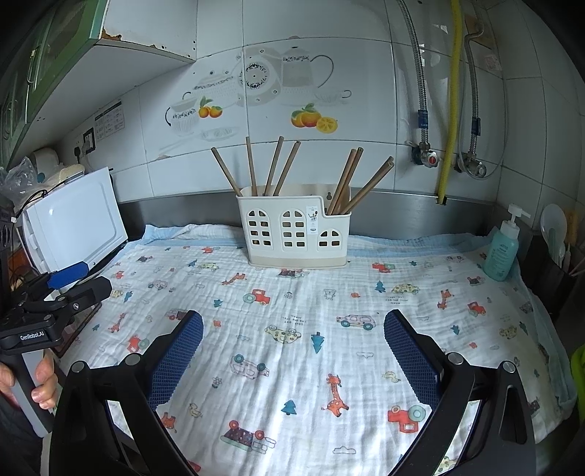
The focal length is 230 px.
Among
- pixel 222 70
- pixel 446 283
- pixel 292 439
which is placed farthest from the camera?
pixel 222 70

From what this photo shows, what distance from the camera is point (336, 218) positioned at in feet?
1.20

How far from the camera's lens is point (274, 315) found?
1.059ft

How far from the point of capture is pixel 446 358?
6.3 cm

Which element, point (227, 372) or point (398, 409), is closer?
point (398, 409)

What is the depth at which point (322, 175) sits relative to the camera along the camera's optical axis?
48.7 centimetres

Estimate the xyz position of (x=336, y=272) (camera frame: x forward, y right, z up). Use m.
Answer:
(0.406, 0.082, -0.042)

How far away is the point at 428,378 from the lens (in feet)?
0.20

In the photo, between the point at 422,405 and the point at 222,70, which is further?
the point at 222,70

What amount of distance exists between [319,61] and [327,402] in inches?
22.97

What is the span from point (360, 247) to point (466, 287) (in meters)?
0.25

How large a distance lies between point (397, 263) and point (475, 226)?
0.29 metres

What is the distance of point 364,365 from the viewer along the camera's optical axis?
9.39 inches

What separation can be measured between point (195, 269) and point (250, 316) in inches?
7.30

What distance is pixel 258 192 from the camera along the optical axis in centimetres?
41.8

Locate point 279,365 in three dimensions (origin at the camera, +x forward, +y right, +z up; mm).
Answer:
(249, -16, -142)

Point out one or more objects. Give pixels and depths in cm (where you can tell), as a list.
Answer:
- cream plastic utensil holder (294,232): 38.6 cm
- teal soap pump bottle (503,249)
- patterned cloth (300,329): 29.6 cm

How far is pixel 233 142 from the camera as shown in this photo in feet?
1.55
